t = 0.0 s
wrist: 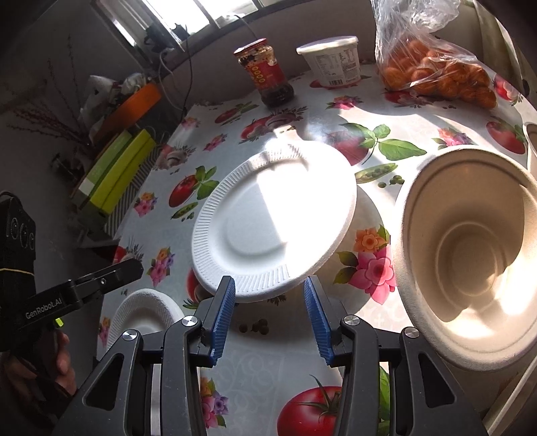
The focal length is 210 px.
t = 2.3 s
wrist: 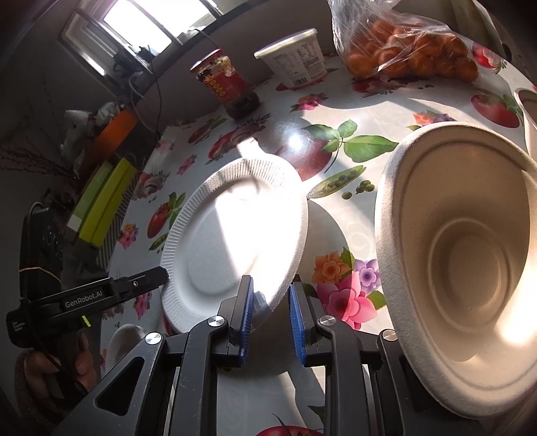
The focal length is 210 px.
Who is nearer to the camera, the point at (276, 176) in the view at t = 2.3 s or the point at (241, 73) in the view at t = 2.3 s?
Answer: point at (276, 176) in the view at t = 2.3 s
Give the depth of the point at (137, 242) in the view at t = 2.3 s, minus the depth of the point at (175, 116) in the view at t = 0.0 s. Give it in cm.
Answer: -27.9
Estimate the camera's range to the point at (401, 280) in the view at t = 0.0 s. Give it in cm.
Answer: 7.4
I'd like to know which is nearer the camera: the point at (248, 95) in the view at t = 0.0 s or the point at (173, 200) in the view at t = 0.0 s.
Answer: point at (173, 200) in the view at t = 0.0 s
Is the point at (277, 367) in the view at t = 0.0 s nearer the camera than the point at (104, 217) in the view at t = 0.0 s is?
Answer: Yes
